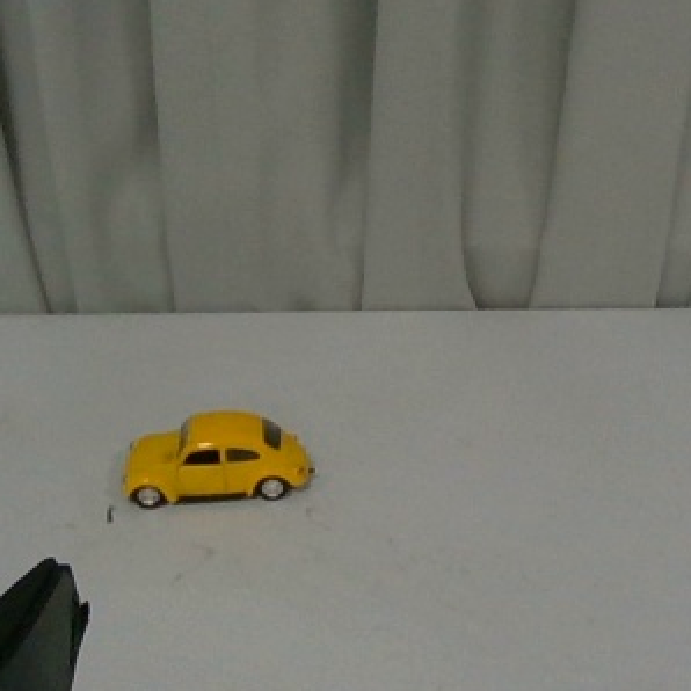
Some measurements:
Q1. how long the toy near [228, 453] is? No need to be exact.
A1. Maybe 10 cm.

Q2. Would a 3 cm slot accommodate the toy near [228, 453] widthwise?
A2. nope

